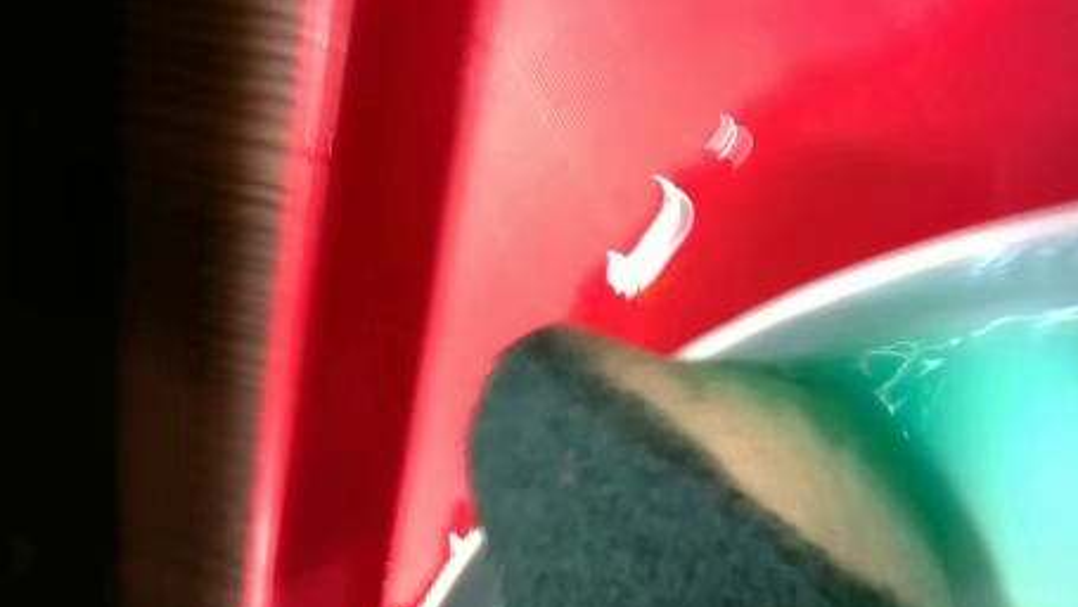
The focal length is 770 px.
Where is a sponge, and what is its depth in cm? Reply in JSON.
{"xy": [707, 553], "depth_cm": 6.5}
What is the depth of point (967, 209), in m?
0.08
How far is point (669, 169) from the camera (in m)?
0.09
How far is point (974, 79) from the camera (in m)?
0.08
